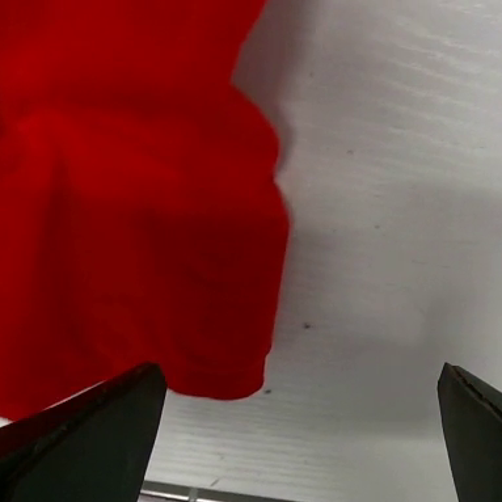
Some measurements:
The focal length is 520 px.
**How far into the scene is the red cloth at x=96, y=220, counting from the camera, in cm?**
Approximately 14.0 cm

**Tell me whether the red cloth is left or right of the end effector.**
Left

